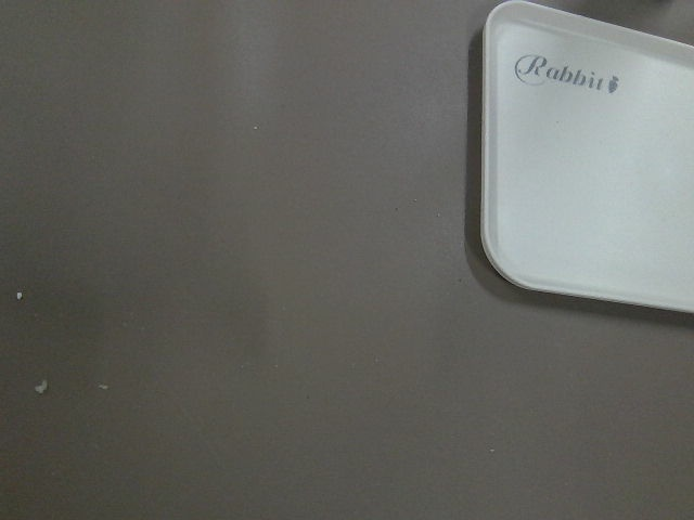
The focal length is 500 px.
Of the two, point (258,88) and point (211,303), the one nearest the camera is point (211,303).
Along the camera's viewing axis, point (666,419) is 31.7 cm out.
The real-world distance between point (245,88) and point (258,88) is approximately 0.8 cm.
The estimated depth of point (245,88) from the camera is 31.7 cm.
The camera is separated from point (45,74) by 29.1 cm.
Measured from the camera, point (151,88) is 30.3 cm away.
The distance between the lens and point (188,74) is 31.1 cm.
